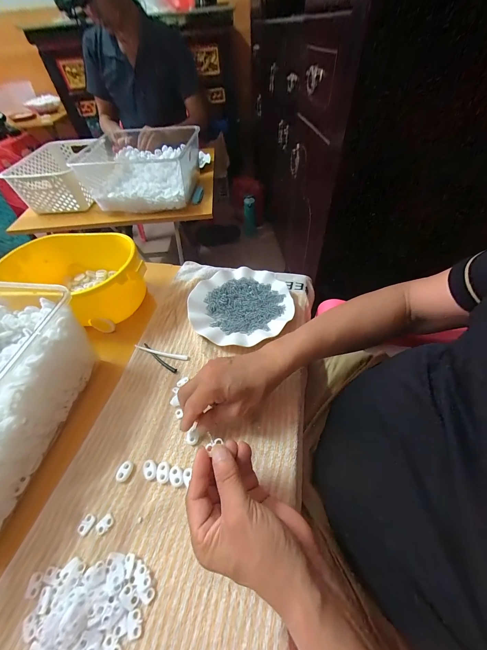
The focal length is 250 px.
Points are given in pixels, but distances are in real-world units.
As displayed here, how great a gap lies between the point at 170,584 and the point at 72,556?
10.8 cm

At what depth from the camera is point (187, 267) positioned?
0.547 metres

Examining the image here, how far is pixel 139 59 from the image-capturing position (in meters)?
0.912

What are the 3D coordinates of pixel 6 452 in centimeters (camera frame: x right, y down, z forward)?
(-25.1, 13.5, 26.1)

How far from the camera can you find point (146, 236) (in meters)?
1.555

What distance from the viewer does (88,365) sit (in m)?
0.364

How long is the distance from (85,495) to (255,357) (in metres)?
0.257

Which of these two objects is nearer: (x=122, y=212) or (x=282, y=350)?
(x=282, y=350)

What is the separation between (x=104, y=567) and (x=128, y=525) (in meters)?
0.036

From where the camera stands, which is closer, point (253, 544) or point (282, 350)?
point (253, 544)

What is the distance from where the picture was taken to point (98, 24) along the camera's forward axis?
2.675ft

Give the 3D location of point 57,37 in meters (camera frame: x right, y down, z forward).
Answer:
(-0.825, -1.270, 1.095)

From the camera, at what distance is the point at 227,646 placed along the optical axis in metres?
0.216

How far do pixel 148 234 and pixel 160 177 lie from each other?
35.17 inches

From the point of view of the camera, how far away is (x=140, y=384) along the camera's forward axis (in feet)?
1.239

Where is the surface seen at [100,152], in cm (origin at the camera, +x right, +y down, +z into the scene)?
(-48.4, -58.4, 83.8)

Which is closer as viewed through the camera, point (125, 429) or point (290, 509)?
point (290, 509)

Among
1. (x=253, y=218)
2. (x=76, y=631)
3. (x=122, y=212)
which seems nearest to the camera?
(x=76, y=631)

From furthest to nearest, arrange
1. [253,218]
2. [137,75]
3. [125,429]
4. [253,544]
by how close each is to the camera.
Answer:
[253,218]
[137,75]
[125,429]
[253,544]

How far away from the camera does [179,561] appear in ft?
0.828

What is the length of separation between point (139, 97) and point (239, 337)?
3.972ft

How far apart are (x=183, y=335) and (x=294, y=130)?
0.811 m

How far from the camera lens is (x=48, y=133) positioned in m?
1.659
